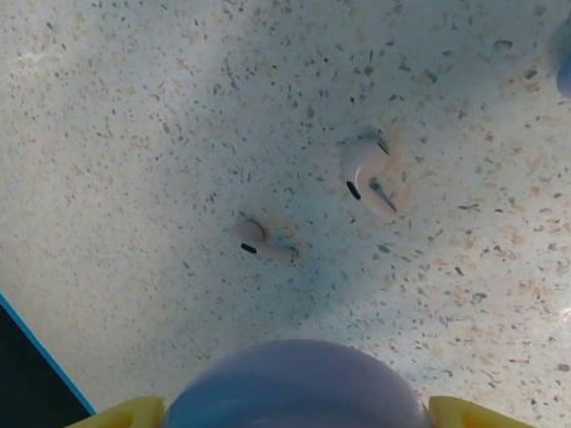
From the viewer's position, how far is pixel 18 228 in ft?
1.411

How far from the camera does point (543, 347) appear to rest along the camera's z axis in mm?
167

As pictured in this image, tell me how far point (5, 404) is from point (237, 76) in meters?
0.600

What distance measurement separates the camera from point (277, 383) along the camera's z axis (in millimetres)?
72

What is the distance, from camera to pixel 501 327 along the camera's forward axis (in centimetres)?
17.4

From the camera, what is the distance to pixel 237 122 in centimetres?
20.6

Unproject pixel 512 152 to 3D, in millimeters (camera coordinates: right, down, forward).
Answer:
(66, -18, 144)

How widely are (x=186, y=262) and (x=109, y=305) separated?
0.140 m

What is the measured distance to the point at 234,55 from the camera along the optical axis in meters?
0.190

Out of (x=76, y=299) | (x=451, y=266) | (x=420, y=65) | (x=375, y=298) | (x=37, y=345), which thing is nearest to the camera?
(x=420, y=65)

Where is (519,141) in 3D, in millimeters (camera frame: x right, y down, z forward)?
(67, -21, 141)

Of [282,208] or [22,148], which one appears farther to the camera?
[22,148]

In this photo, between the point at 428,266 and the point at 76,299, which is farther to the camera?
the point at 76,299

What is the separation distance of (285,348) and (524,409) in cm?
15.0

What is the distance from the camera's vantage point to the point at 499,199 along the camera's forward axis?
153 millimetres

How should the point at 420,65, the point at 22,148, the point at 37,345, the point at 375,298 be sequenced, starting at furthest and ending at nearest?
the point at 37,345 > the point at 22,148 > the point at 375,298 > the point at 420,65

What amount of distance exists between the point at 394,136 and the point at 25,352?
2.090 ft

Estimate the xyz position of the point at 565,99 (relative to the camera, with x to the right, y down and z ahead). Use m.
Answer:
(0.073, -0.030, 0.129)

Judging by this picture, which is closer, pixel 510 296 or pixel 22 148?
pixel 510 296

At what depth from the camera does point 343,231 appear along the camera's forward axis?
0.198 metres

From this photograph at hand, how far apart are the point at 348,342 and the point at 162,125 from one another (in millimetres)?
135

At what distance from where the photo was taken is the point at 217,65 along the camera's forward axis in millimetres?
198

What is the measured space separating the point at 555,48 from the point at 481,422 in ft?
0.316
